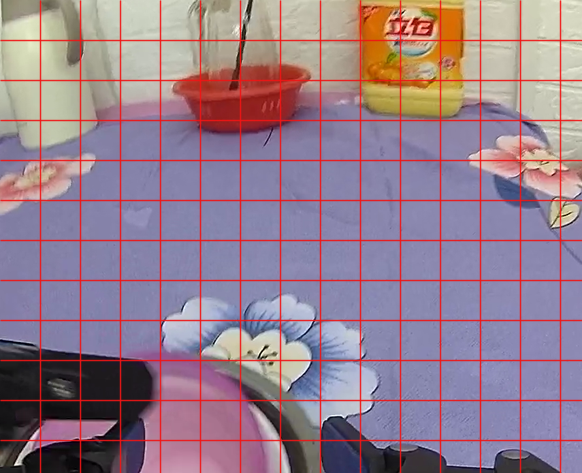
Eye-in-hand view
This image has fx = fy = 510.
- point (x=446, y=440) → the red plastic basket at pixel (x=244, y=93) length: 18 inches
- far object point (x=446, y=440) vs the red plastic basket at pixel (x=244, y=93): The red plastic basket at pixel (x=244, y=93)
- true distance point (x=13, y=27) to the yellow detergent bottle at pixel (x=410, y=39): 22 inches
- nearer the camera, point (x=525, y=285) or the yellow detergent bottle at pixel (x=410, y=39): Point (x=525, y=285)
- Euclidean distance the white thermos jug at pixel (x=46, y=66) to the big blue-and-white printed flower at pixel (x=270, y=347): 23 inches
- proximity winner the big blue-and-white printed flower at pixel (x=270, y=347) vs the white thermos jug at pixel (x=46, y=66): The big blue-and-white printed flower
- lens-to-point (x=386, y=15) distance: 24 inches
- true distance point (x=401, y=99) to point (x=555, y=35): 12 inches
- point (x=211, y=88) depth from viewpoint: 26 inches
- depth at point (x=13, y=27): 24 inches
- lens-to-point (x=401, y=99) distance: 26 inches
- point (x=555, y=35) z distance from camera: 27 inches
